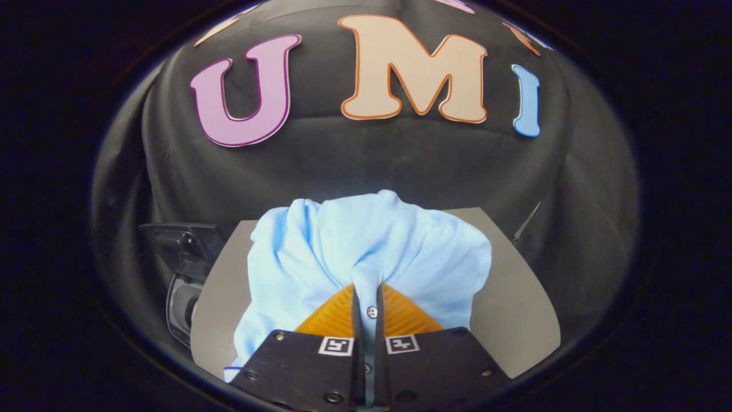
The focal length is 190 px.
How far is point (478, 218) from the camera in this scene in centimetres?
23.1

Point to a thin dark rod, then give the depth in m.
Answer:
(521, 232), 0.682 m

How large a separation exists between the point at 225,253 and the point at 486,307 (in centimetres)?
30.6

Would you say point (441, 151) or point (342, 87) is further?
point (441, 151)

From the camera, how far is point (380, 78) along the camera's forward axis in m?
0.254

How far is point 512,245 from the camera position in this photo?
0.560 feet

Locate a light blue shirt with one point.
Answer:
[366,246]

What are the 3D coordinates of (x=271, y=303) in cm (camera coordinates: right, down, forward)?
(-8.1, 8.5, 12.2)

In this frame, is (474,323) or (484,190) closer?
(474,323)

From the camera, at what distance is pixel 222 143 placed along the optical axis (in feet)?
0.985

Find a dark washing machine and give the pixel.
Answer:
(183, 269)

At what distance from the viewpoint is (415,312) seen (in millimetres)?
96

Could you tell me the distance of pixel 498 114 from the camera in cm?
30.5

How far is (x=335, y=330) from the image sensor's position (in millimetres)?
80

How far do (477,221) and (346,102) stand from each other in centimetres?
31.7

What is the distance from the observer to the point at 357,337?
0.249ft

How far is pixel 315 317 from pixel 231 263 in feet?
0.535

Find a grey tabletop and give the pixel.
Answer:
[514, 309]

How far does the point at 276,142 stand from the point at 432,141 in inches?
12.78

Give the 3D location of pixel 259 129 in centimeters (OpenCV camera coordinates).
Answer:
(-22.8, -20.0, 29.9)

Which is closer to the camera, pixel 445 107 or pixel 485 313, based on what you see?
pixel 485 313
